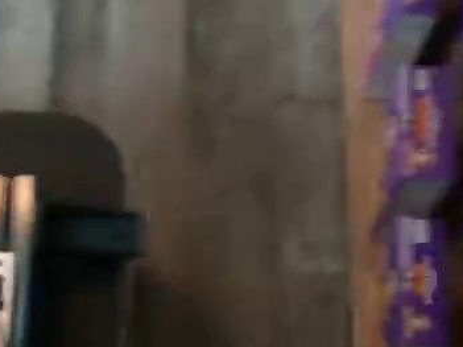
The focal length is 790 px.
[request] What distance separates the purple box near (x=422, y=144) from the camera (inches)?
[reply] 33.7
